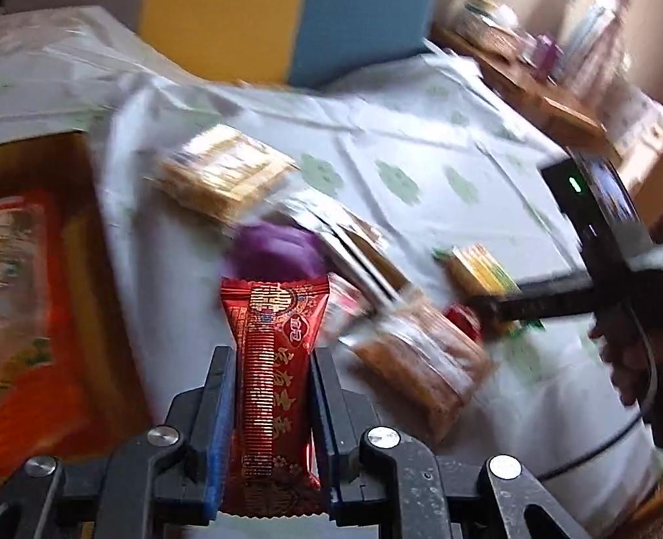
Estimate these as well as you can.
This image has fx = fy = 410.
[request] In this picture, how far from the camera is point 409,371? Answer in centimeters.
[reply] Around 23.7 centimeters
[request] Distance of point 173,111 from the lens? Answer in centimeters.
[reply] Around 36.7 centimeters
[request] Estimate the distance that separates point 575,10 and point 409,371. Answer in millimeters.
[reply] Around 1951 millimeters
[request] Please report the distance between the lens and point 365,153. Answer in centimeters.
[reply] Around 43.4 centimeters
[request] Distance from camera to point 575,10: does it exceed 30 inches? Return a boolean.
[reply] True
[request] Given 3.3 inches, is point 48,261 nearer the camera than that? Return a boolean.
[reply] False
